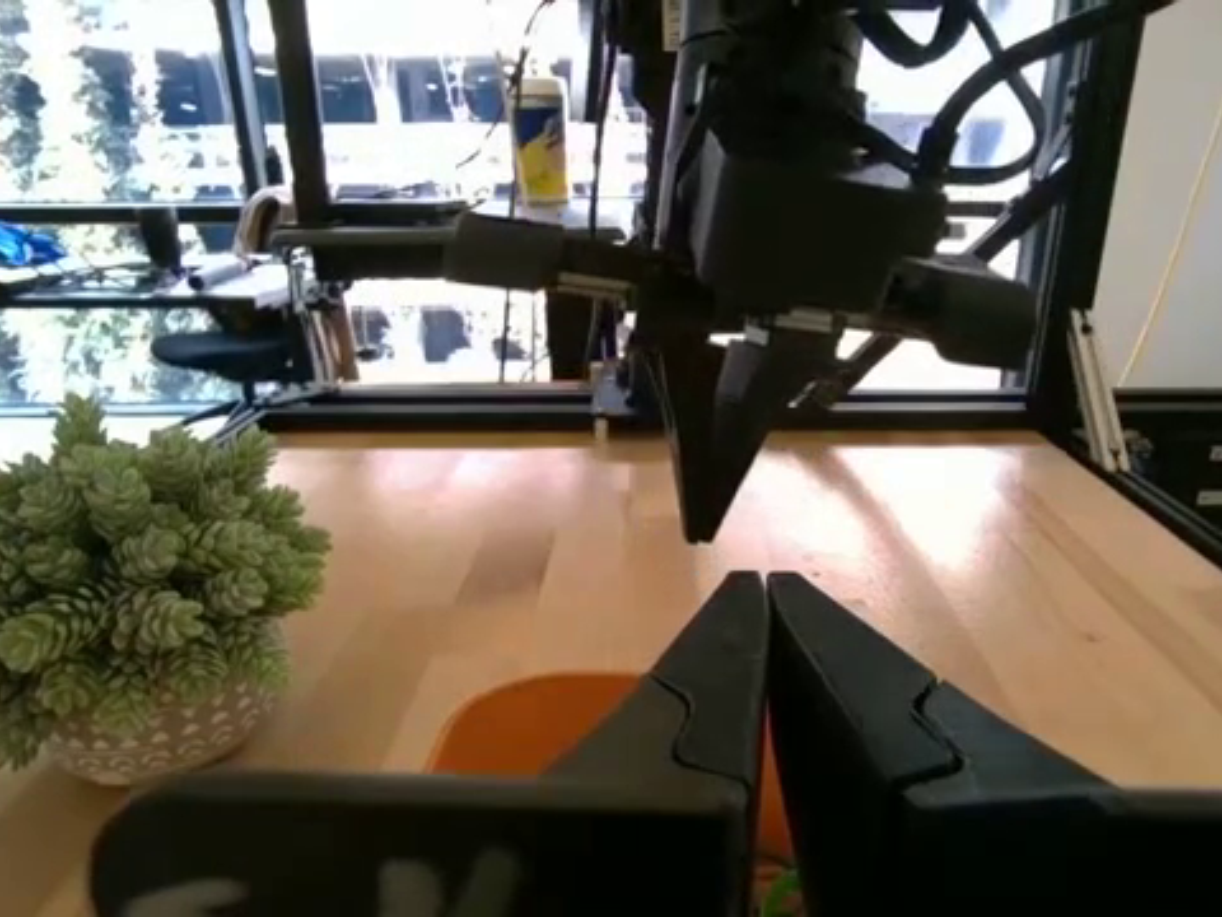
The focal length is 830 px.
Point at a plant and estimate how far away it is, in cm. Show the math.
Position in the image: (95, 571)
Endpoints: (43, 460), (130, 732)
Span in pixels = √((130 − 43)² + (732 − 460)²) = 286 px
Actual span ≈ 10.1 cm
Depth = focal length × actual span ÷ span in pixels = 830 × 10.1 ÷ 286 = 29.3 cm
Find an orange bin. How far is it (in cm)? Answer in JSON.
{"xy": [520, 724], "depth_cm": 26.1}
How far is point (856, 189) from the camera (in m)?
0.20
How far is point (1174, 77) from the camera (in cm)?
281.8
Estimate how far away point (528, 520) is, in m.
0.58
